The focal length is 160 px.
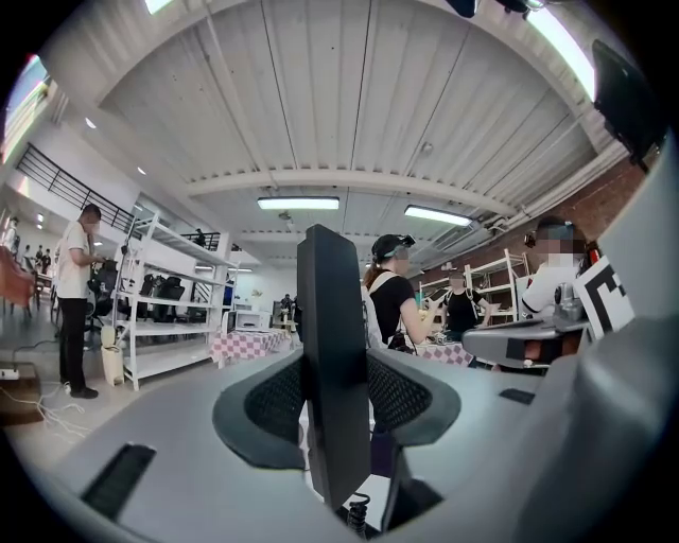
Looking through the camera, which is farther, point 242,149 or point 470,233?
point 470,233

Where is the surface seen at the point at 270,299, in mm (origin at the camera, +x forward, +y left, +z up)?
(4643, 1962, -740)

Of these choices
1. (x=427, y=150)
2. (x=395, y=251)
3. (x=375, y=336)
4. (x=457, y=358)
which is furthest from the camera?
(x=427, y=150)

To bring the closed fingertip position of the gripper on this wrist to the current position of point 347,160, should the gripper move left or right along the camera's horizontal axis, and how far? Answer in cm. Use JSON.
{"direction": "right", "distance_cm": 15.2}

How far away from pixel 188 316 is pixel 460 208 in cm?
563.6

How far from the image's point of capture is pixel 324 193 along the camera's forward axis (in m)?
2.422

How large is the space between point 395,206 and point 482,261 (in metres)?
2.410

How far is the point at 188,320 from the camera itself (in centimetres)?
252.3

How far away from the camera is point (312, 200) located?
6.644 ft

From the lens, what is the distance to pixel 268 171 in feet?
5.622

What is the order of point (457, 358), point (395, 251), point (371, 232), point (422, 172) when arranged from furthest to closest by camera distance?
point (371, 232) → point (422, 172) → point (457, 358) → point (395, 251)

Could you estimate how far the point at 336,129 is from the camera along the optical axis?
1351mm

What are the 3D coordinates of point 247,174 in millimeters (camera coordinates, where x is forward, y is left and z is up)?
(1876, 1222, 1422)

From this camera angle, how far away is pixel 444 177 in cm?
178.9

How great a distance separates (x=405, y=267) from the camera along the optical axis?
2.938ft

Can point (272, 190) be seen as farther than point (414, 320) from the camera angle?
Yes

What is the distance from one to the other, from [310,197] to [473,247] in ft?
12.419

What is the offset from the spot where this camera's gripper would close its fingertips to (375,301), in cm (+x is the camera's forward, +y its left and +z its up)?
(63.3, -18.3, -7.3)

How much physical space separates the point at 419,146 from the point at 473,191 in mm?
1297

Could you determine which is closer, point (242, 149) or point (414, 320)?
point (414, 320)

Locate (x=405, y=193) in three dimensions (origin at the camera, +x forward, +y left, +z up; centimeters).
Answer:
(226.0, -112.5, 129.9)

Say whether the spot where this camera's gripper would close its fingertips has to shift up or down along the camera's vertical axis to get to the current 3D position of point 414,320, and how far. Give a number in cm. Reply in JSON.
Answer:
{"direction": "down", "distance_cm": 15.9}

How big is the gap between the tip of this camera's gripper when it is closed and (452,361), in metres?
1.655

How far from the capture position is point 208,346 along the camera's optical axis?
93.92 inches

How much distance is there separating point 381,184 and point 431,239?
2624mm

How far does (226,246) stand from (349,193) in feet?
9.505

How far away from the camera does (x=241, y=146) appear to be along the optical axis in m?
1.478
